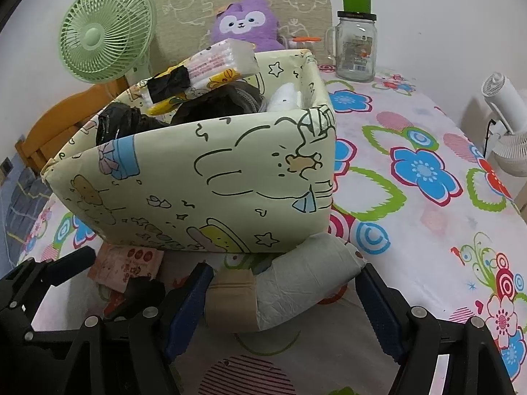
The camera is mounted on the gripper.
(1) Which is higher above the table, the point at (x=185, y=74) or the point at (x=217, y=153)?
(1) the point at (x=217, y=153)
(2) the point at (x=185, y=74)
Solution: (2) the point at (x=185, y=74)
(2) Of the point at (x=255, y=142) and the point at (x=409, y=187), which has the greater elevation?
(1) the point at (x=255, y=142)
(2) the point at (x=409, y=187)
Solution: (1) the point at (x=255, y=142)
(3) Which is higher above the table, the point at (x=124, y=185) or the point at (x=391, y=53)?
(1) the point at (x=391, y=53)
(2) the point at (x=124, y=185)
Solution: (2) the point at (x=124, y=185)
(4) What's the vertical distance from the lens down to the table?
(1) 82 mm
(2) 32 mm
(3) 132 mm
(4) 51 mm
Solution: (3) 132 mm
